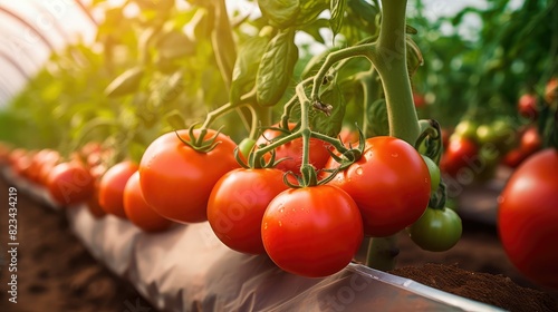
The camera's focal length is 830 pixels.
The nearer to the camera, of the red tomato @ (386, 185) and the green leaf @ (276, 68), is the red tomato.
The breadth of the green leaf @ (276, 68) is about 1.0 inches.
The width across the green unripe tomato @ (436, 230) works out to 1.6 inches.
